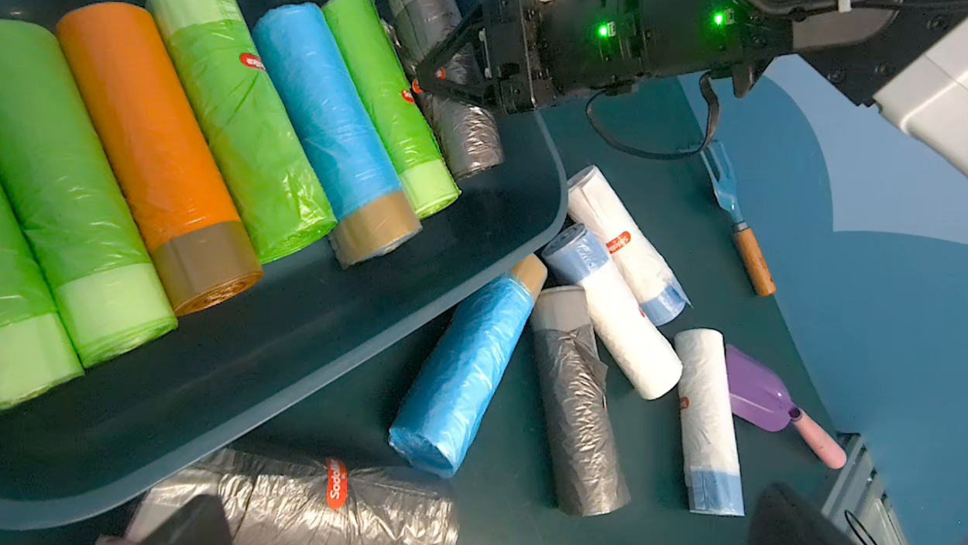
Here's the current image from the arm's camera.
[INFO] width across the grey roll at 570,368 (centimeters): 4.4
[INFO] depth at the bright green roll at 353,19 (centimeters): 33.1
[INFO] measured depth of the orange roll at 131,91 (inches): 9.7
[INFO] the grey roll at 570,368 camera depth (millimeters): 370
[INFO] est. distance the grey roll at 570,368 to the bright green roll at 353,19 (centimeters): 26.6
